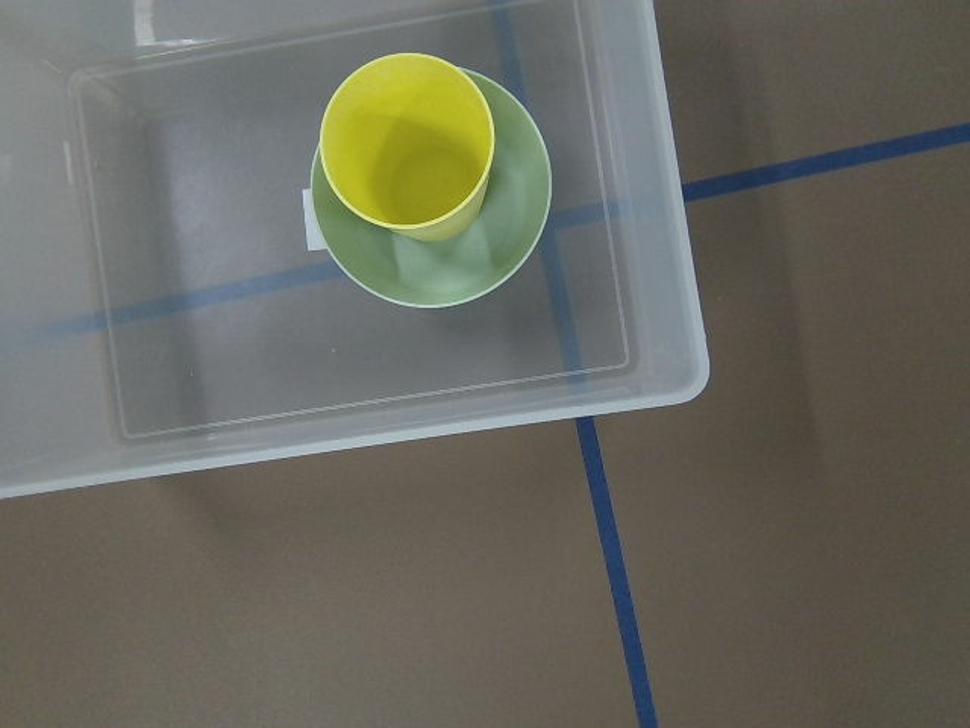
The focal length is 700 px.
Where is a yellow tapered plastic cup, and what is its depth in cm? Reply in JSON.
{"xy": [405, 129], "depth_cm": 36.6}
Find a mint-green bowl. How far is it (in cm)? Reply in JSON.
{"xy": [405, 272], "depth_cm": 39.3}
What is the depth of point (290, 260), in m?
0.398
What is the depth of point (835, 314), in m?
0.384
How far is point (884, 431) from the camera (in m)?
0.383
